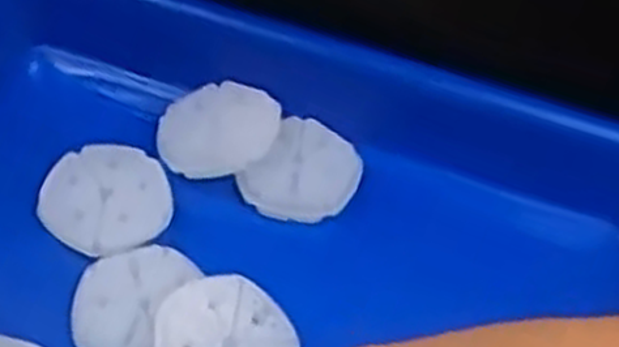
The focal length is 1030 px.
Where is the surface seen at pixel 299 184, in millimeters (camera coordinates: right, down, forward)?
(-3, 3, 312)

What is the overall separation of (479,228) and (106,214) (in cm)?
11.4

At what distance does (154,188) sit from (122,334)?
48 millimetres

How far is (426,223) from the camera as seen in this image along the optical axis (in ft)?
1.063

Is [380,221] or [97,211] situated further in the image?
[380,221]

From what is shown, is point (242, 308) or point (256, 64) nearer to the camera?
point (242, 308)

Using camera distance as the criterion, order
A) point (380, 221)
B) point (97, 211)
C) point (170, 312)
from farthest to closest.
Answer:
point (380, 221)
point (97, 211)
point (170, 312)

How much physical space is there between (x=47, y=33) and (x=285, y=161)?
0.094 metres

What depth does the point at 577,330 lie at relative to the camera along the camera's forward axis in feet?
0.689

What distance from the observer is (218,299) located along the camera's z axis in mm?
272

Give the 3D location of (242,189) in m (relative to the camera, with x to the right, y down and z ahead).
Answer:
(-0.020, 0.005, 0.310)

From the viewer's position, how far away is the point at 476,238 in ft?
1.053

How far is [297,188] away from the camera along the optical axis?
12.23 inches

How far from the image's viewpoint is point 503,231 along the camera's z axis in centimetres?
32.0

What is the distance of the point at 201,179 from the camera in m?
0.311

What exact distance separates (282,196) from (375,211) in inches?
1.33

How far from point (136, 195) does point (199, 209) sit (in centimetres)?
2.0

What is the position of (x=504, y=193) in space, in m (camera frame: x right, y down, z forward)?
(0.059, 0.006, 0.325)

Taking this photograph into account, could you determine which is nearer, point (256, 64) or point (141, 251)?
point (141, 251)

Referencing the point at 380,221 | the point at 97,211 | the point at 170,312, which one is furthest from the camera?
the point at 380,221

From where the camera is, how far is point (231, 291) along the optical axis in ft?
0.899

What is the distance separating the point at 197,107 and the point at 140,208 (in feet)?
0.145

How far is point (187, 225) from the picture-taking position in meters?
0.306
